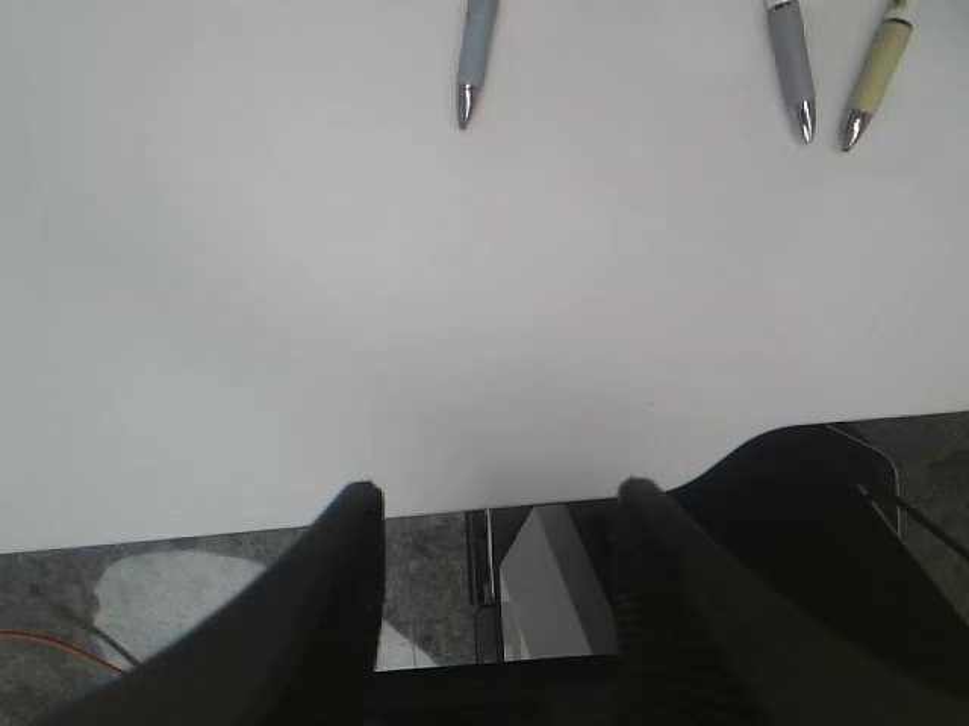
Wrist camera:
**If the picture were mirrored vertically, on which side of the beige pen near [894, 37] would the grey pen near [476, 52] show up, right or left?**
left

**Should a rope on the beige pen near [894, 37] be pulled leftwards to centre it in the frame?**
yes

